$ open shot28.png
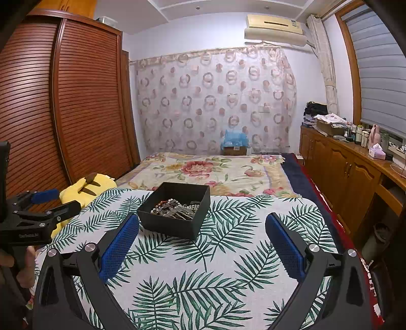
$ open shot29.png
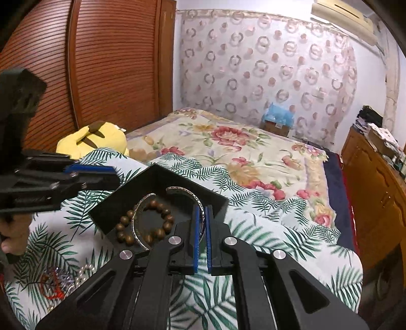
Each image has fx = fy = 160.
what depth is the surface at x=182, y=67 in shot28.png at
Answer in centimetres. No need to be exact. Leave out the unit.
184
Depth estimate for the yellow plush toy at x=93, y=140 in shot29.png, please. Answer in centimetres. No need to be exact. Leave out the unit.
56
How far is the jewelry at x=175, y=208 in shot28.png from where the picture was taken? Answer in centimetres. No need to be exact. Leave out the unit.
35
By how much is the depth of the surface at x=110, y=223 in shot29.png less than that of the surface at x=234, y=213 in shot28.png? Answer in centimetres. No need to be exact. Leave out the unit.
17
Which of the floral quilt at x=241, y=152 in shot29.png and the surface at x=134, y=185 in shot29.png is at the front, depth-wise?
surface at x=134, y=185 in shot29.png
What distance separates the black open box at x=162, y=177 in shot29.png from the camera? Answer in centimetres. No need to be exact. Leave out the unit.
23
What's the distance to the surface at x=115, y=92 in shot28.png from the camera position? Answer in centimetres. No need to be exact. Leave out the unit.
111
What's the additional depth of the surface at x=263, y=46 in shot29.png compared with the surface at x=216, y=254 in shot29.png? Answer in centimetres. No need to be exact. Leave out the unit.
120
